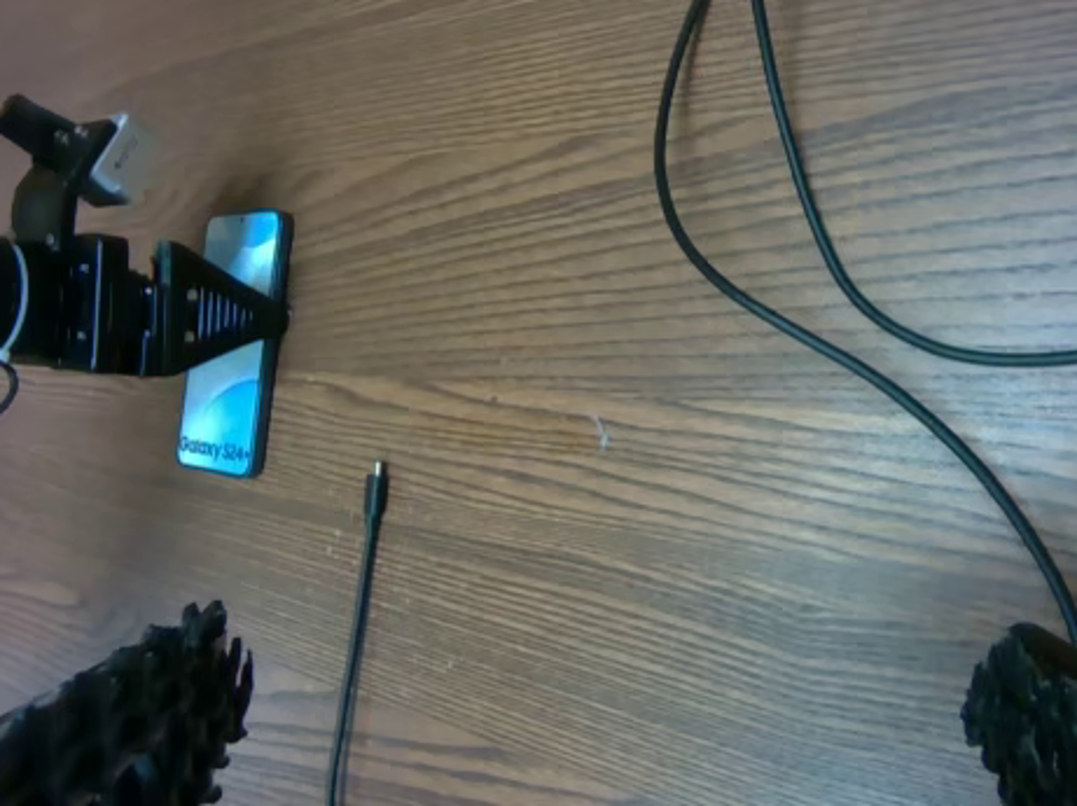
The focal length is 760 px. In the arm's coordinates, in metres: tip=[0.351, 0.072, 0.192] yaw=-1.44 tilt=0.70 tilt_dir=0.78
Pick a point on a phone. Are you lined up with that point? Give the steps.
Phone: at (230, 384)
Where the gripper would land if it went straight down: (883, 533)
Offset right in the picture ≈ -0.366 m
Offset up in the picture ≈ 0.071 m
Picture right, in the arm's axes = (cos(yaw), sin(yaw)) = (cos(-1.44), sin(-1.44)) = (0.130, -0.991)
Picture up, in the arm's axes = (-sin(yaw), cos(yaw)) = (0.991, 0.130)
Move = offset right × picture right + offset up × picture up = -0.366 × (0.130, -0.991) + 0.071 × (0.991, 0.130) = (0.023, 0.372) m
New position = tip + move = (0.351, 0.072) + (0.023, 0.372) = (0.374, 0.444) m
Distance to move = √(0.023² + 0.372²) = 0.373 m
Lined up (within 0.02 m)? 0.373 ≥ 0.02, so no
